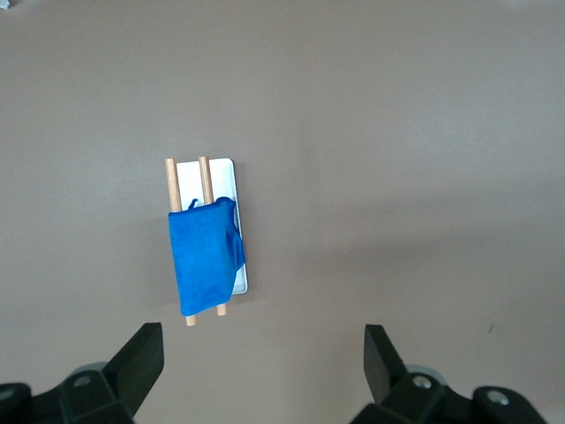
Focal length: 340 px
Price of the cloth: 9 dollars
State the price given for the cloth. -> 9 dollars
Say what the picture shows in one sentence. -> A blue cloth is draped over two wooden sticks and a white rectangular object on a plain surface, with black gripper parts at the bottom edge.
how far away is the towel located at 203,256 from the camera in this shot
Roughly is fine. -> 49 cm
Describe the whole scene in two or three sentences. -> A plain greyish-beige surface fills most of the view. Left of centre, a blue cloth lies over two light wooden sticks and a white rectangular object with rounded corners. Two black gripper fingers reach in from the bottom left and bottom right corners.
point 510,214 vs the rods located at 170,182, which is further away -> point 510,214
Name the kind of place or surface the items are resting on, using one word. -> Tabletop
